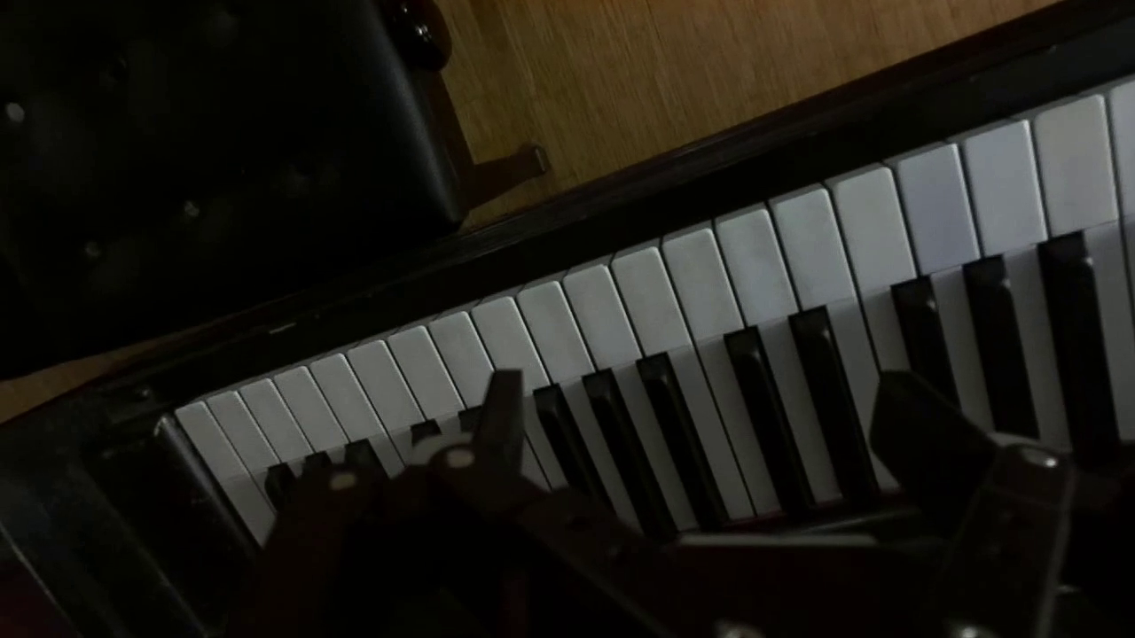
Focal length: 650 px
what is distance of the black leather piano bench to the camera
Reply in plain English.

Around 623 mm.

